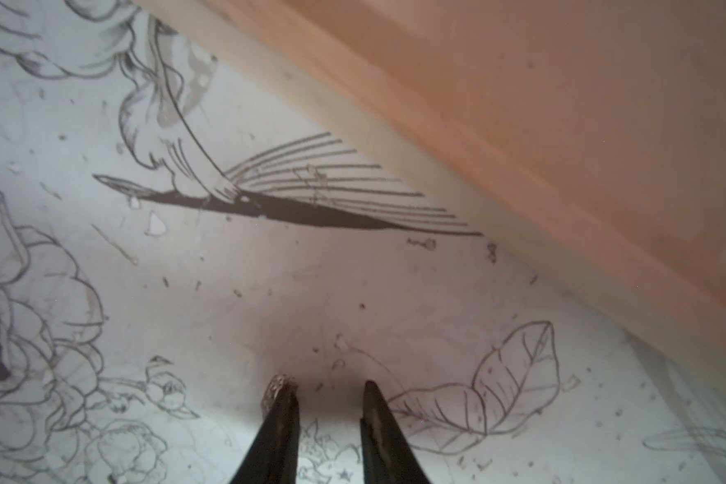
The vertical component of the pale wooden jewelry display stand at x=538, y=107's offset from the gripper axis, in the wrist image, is 3 inches up.
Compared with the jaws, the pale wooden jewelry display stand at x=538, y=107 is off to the right.
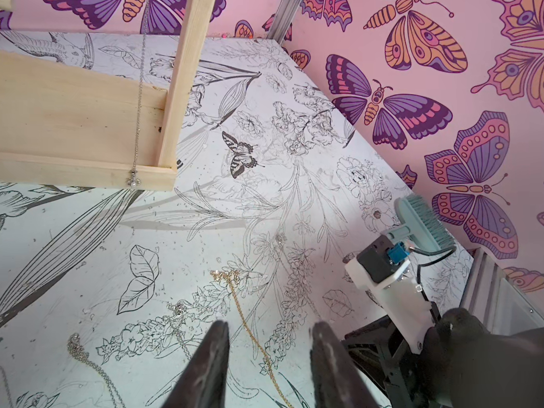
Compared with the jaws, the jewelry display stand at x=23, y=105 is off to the left.
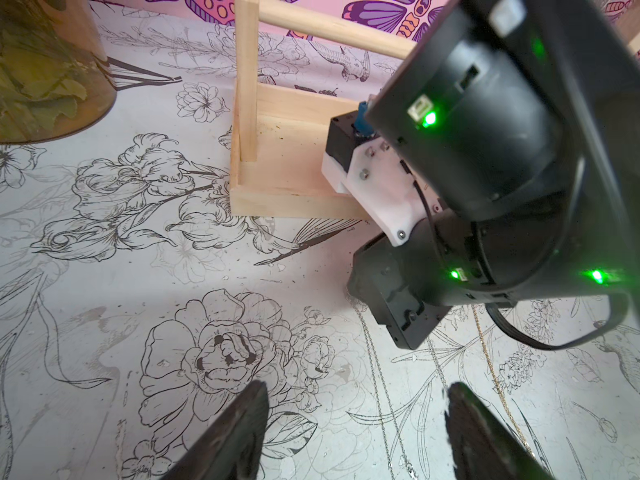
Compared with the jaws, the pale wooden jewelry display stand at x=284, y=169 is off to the left.
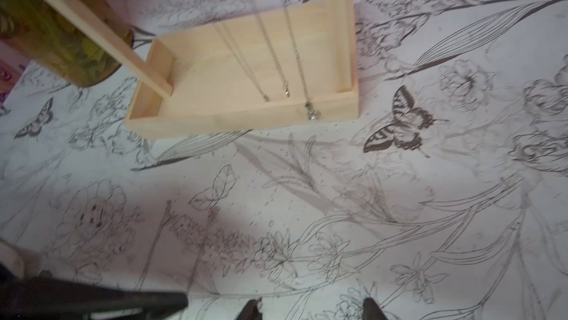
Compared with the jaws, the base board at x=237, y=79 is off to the left.
